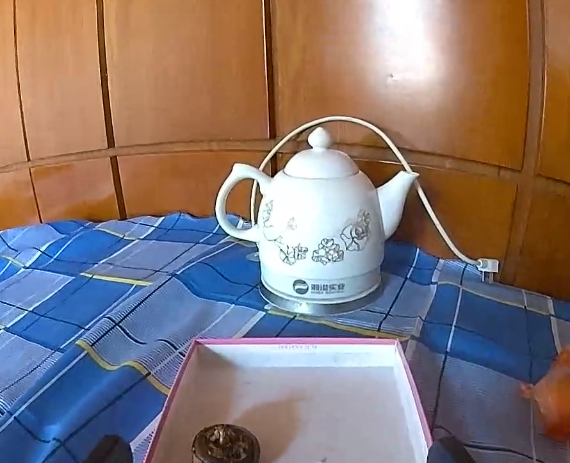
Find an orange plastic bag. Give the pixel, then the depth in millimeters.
(x=561, y=400), 241 mm
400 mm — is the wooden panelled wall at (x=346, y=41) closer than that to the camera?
nope
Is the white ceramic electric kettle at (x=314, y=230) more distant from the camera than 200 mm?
yep
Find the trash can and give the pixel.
no trash can in view
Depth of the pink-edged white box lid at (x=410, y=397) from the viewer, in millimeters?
271 mm
